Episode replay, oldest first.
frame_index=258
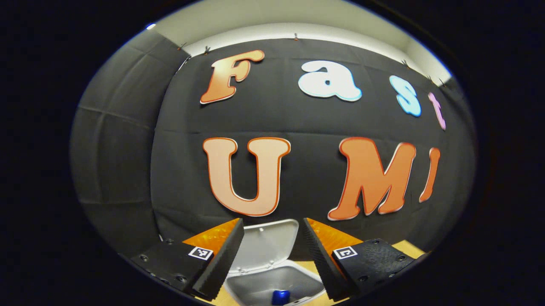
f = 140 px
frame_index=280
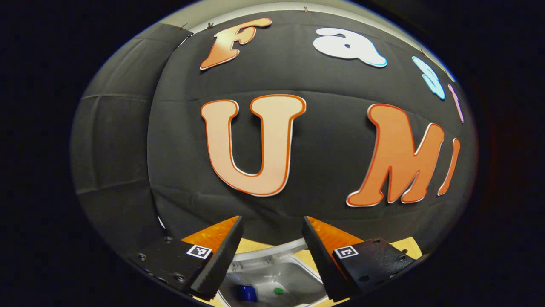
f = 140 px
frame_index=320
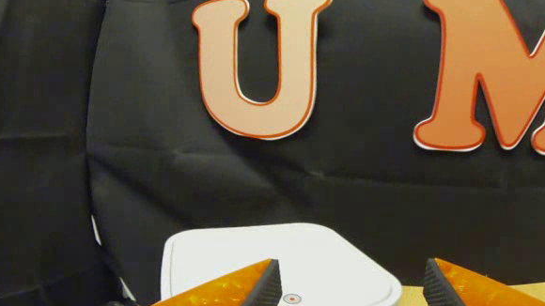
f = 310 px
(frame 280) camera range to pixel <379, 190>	28 cm
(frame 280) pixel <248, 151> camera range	38 cm
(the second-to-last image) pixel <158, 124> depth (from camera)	41 cm
